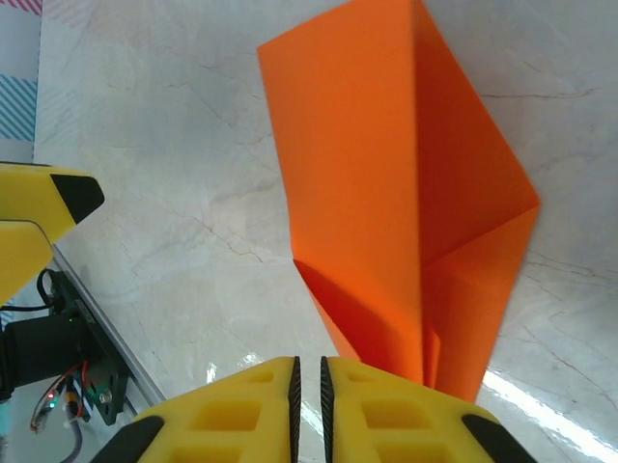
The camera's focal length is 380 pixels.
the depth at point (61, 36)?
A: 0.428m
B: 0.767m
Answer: A: 0.428m
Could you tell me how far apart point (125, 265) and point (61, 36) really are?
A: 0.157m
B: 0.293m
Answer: B: 0.293m
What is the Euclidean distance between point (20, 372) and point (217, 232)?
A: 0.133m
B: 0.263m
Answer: B: 0.263m
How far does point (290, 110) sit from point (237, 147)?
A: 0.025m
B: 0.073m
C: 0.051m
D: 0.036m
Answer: C: 0.051m
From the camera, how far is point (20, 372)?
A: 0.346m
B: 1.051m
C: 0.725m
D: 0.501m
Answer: A: 0.346m
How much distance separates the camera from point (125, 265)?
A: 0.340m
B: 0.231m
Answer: A: 0.340m
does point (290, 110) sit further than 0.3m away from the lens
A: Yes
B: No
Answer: B: No
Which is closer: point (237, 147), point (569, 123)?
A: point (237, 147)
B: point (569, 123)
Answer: B: point (569, 123)
